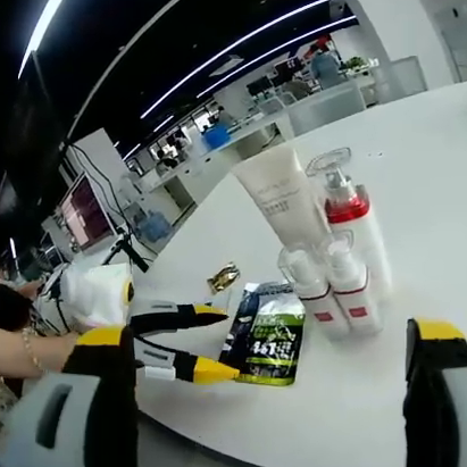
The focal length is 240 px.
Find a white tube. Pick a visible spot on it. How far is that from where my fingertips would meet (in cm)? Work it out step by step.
Where the fingertips would meet: pixel (288, 316), depth ~ 12.8 cm
White tube: pixel (273, 178), depth ~ 19.9 cm
Forward = object depth - fingertip depth = 19.9 - 12.8 = 7.1 cm
Right of the fingertips ~ -0.8 cm
Down from the fingertips ~ -8.9 cm
Straight-line distance = sqrt(forward**2 + right**2 + down**2) = sqrt(7.1**2 + (-0.8)**2 + (-8.9)**2) = 11.4 cm
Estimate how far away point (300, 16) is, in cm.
361.8
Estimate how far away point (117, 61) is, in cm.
214.6
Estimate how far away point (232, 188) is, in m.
0.917
